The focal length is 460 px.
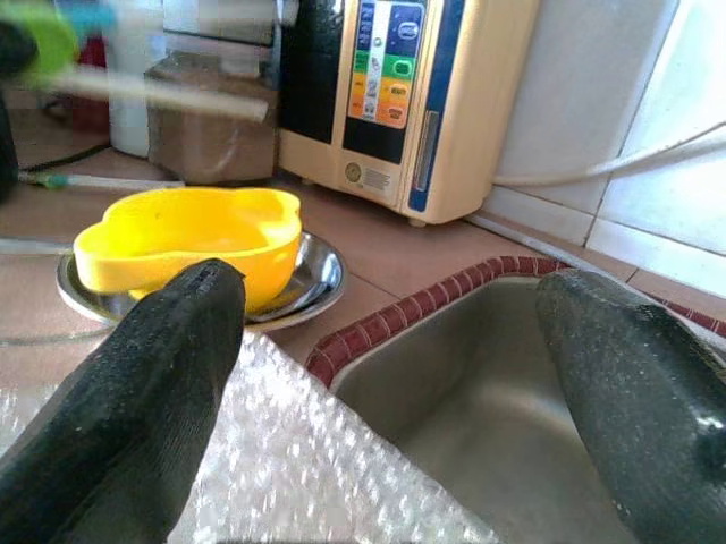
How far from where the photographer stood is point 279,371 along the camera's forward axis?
184 millimetres

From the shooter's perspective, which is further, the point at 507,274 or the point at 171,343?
the point at 507,274

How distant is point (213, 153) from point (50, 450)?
44.2 centimetres

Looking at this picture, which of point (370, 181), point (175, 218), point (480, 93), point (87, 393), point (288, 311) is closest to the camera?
point (87, 393)

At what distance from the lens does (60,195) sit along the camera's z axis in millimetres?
417

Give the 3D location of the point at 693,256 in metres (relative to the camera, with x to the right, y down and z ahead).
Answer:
(0.317, -0.008, 0.425)

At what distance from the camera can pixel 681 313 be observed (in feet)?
1.229

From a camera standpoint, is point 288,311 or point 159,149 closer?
point 288,311

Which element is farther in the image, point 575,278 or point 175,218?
point 175,218

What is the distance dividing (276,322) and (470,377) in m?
0.266

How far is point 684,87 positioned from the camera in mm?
404

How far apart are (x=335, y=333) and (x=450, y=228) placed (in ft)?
0.796

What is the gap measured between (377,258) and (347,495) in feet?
0.849

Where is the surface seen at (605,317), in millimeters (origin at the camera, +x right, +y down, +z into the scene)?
(42, 9, 77)

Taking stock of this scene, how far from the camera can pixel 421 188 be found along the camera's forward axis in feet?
1.361

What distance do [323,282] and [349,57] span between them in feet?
0.817

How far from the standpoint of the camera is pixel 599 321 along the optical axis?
0.078 meters

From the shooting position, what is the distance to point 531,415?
1.435ft

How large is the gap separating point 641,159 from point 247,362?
416mm

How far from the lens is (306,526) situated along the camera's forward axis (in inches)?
5.13

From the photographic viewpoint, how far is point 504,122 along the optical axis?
0.457 metres

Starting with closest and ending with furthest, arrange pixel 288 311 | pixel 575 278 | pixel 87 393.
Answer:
pixel 87 393 < pixel 575 278 < pixel 288 311

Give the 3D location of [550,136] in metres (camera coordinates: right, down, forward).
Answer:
(0.206, -0.138, 0.485)
